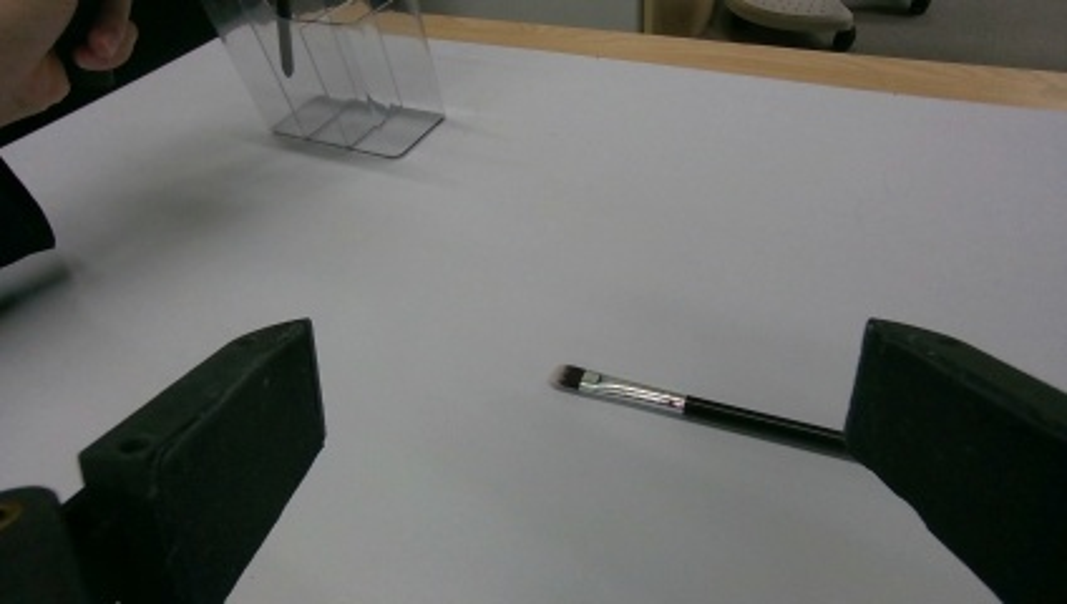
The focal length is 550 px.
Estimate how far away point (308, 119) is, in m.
0.366
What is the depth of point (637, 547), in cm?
17.5
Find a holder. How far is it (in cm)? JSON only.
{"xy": [330, 56], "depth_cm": 31.2}
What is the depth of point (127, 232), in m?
0.334
